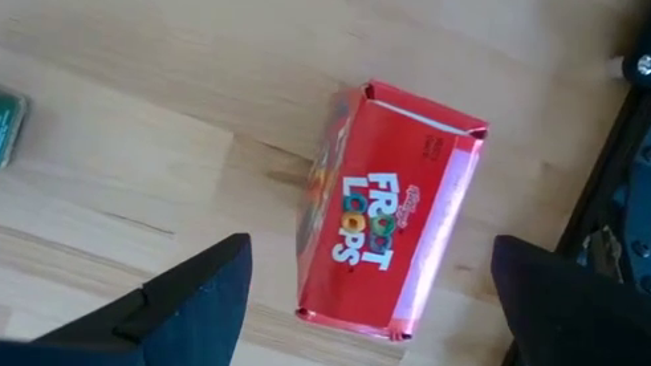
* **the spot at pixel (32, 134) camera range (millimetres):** 236
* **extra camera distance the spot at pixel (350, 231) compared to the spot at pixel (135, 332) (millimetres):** 65
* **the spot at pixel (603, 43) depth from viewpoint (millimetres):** 243
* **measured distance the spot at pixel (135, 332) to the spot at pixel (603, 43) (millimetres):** 280
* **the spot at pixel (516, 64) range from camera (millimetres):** 242
